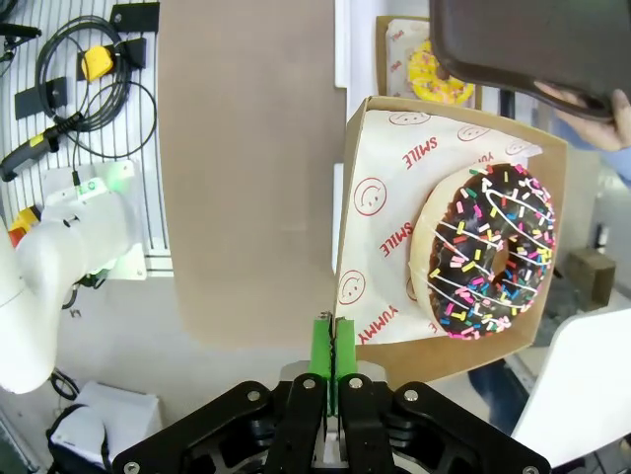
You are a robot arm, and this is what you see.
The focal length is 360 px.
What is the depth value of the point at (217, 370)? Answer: 166.2 centimetres
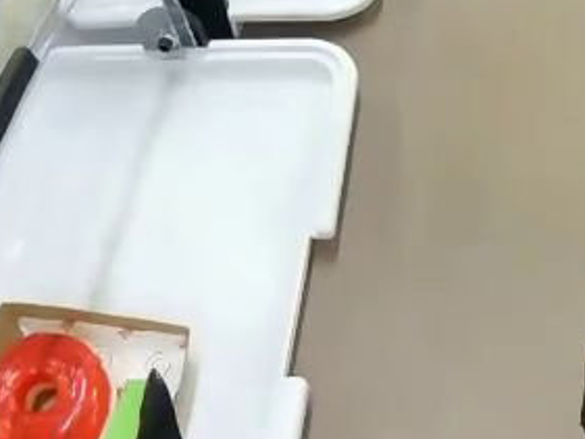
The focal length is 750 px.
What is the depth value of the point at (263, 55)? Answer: 59.0 centimetres
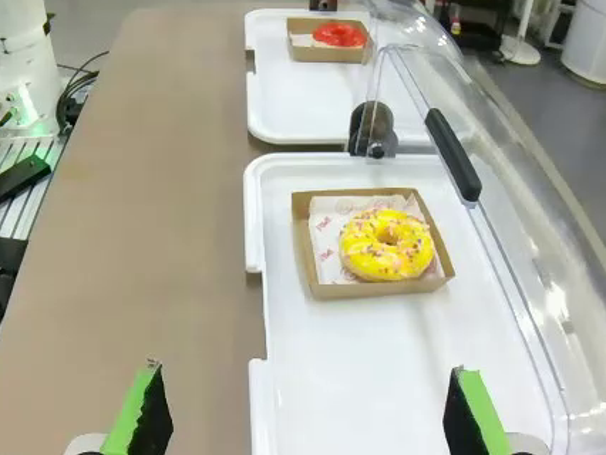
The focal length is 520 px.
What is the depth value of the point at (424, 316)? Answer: 47.1 centimetres
